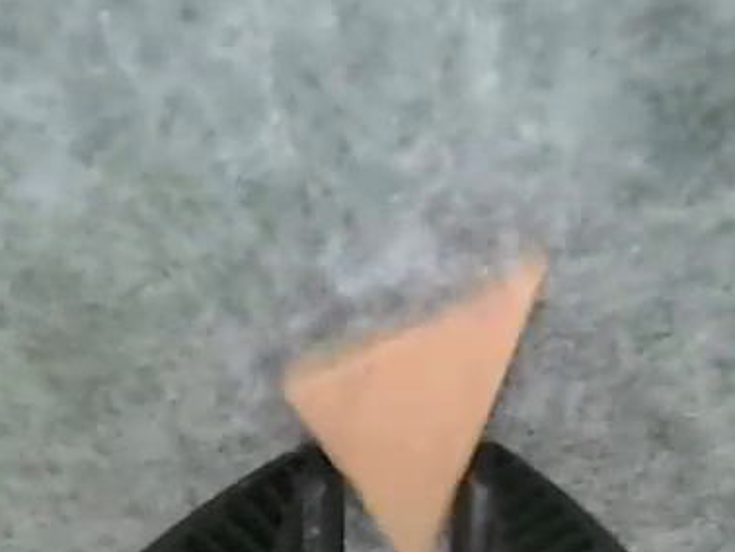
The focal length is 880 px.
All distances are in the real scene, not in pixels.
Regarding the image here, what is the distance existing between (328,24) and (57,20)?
1.17 inches

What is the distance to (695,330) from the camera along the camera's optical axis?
0.113 m

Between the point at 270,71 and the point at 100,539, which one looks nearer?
the point at 270,71

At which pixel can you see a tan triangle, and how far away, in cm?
(414, 396), 10.9 cm

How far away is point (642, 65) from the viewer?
10.1 cm

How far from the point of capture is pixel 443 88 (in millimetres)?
102

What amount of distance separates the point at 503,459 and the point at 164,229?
0.052m

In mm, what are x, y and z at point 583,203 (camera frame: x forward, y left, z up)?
(107, -26, 9)

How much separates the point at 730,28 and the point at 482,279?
40mm

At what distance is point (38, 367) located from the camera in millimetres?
116

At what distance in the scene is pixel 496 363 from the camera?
0.111 m

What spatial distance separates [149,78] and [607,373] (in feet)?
0.224

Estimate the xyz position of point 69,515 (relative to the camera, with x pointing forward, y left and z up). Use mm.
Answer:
(125, 42, -34)

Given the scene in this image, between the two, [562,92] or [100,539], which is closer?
[562,92]

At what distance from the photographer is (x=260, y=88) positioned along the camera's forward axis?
0.337 ft

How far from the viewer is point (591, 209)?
4.22 inches

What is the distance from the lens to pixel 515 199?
0.107 metres
